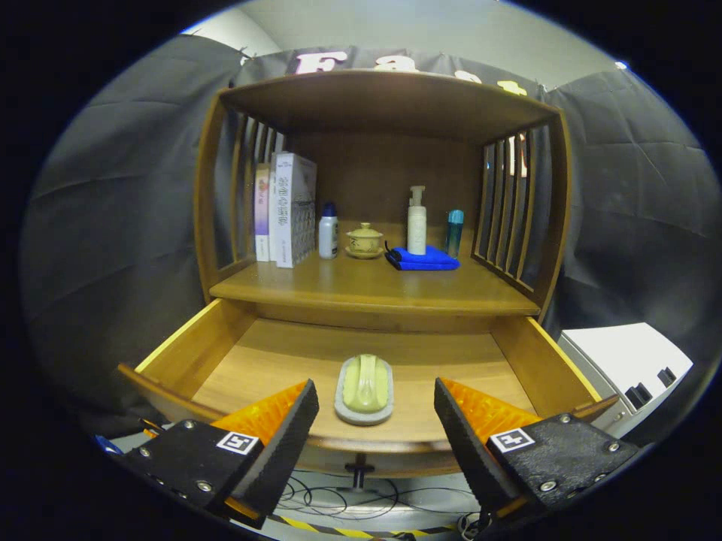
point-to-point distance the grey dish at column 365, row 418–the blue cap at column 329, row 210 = 44.6 cm.
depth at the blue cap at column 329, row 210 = 51.1 cm.
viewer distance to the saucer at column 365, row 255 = 54.3 cm.
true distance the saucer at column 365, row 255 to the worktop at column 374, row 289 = 18.0 cm.
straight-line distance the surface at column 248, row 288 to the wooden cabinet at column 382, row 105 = 44.1 cm.
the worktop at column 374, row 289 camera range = 37.8 cm.
